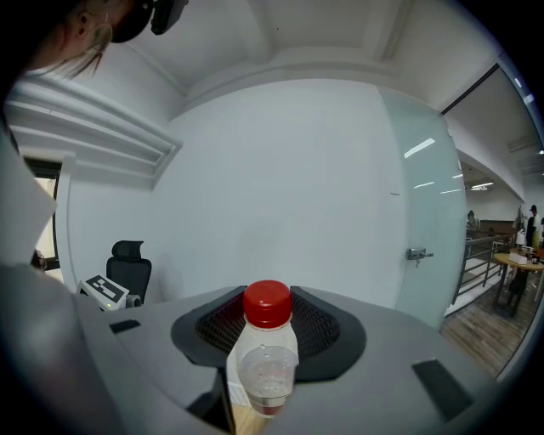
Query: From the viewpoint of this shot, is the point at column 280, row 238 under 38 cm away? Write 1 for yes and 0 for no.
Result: 0
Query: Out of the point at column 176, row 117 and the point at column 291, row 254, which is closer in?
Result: point at column 291, row 254
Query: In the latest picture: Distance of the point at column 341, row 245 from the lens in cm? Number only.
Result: 78.0
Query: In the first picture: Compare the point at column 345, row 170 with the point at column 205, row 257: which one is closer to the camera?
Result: point at column 345, row 170
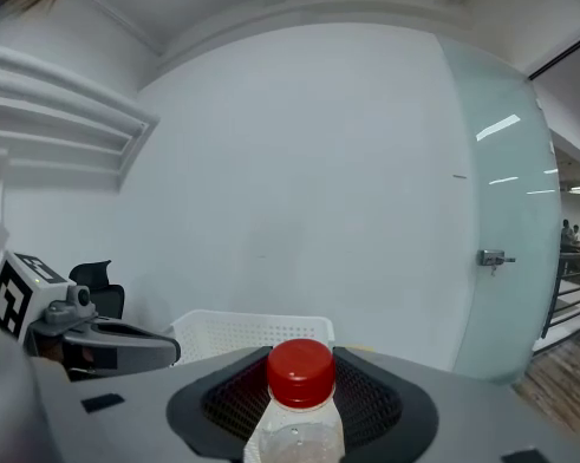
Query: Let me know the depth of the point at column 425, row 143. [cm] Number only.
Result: 71.5
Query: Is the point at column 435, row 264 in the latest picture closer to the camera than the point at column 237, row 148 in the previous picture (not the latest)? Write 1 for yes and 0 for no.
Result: 1
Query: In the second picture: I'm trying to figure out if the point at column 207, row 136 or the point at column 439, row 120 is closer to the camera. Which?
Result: point at column 439, row 120
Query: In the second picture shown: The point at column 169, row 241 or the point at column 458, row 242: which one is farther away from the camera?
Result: point at column 169, row 241
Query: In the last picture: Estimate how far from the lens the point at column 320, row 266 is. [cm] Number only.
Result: 84.9
